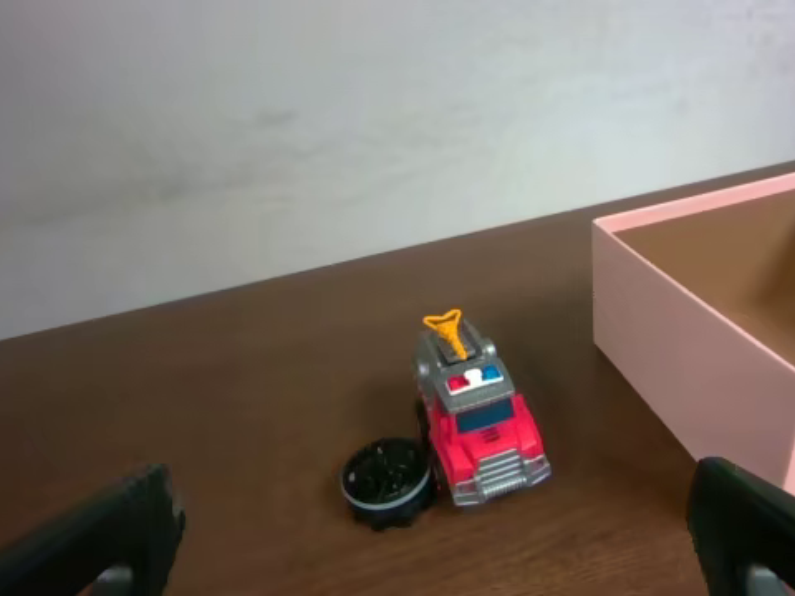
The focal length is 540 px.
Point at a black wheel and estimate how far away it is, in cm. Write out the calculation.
Location: (388, 480)
Edge pixels: (342, 491), (433, 473)
Size in the image = √((433 - 342)² + (491 - 473)²) = 93 px
True size ≈ 5.3 cm
Depth = focal length × true size / size in the image = 540 × 5.3 / 93 = 30.8 cm
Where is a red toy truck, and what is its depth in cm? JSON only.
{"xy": [472, 421], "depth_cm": 28.6}
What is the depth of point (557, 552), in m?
0.27
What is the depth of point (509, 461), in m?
0.29
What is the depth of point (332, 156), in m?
0.58
